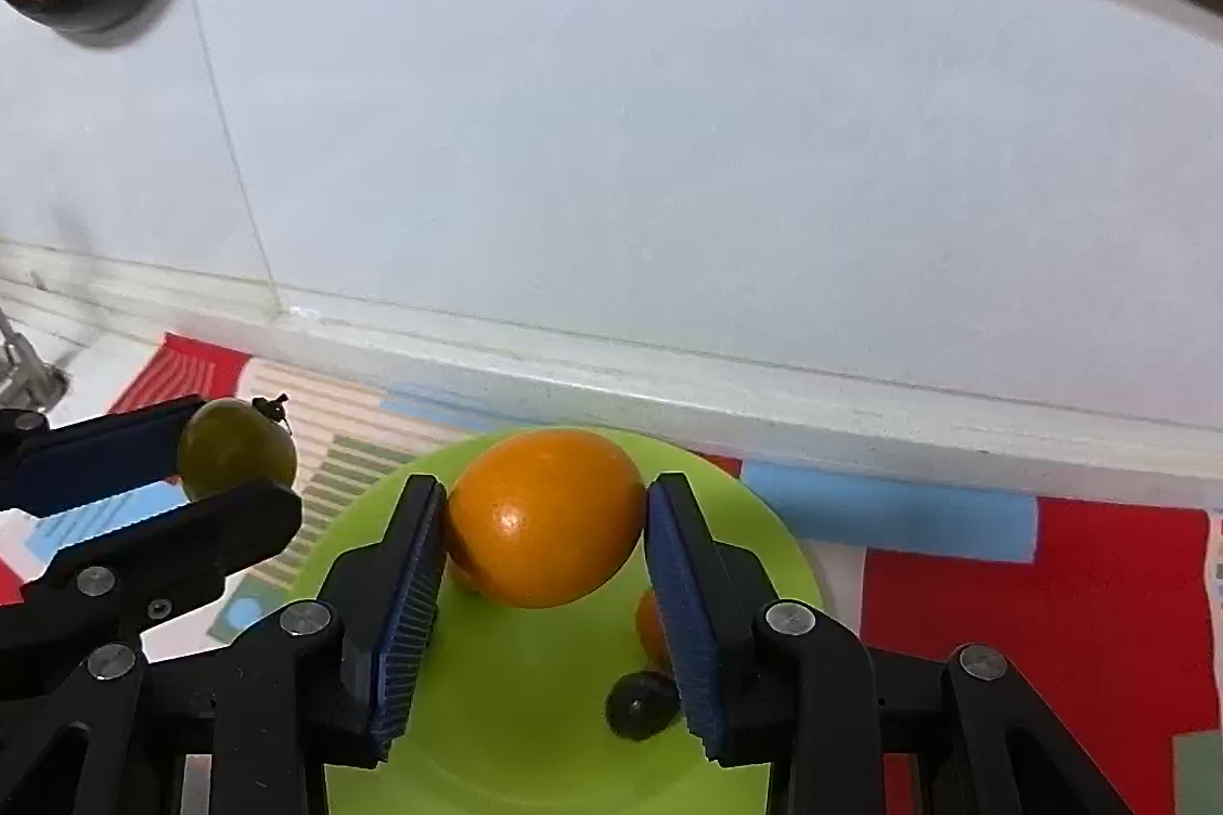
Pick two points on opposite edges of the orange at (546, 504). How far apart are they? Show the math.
Actual size ≈ 3.2 cm
Opposite edges: (546, 429), (546, 608)
Size in pixels = 608 - 429 = 179 px
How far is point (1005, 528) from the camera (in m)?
0.250
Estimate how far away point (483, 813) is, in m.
0.186
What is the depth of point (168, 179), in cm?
35.0
